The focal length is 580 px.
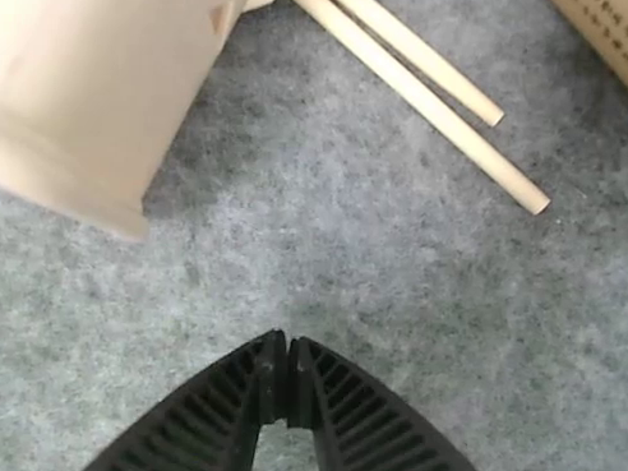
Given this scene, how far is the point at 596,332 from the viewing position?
0.17 m

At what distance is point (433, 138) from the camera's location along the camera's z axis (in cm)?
17.1

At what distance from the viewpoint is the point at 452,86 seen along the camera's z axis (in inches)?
6.67

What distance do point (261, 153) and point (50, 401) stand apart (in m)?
0.09

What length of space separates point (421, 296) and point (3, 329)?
0.12 metres

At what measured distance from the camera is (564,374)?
170mm

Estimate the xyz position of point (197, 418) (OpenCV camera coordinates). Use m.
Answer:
(-0.021, 0.033, 0.104)

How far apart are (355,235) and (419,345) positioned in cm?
3.7

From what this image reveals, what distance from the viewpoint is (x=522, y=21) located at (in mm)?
173

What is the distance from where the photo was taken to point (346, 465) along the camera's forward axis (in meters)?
0.09

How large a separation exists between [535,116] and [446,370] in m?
0.08

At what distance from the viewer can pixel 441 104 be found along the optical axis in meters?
0.17

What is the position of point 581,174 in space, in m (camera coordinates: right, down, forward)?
(0.079, -0.018, 0.172)

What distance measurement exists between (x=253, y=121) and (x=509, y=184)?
7.7 centimetres

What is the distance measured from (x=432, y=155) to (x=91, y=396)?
121 millimetres

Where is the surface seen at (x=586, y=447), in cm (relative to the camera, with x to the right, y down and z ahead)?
(8.0, 6.3, 16.9)

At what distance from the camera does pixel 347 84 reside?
17.2cm

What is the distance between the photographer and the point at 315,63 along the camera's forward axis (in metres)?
0.17
